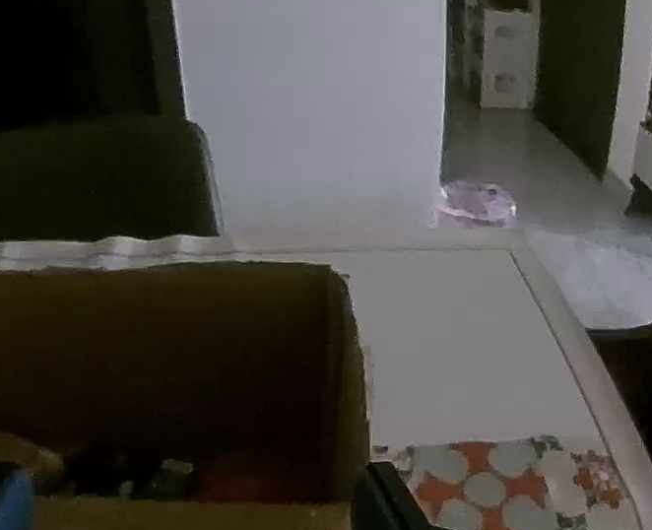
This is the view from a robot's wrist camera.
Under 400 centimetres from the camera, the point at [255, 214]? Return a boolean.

true

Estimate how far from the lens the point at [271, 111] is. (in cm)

Around 133.9 centimetres.

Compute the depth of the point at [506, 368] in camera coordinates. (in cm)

The camera is 46.2 centimetres from the point at [506, 368].

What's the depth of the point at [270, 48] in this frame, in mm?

The depth is 1260 millimetres.

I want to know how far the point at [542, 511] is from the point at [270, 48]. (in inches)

roughly 44.5 inches

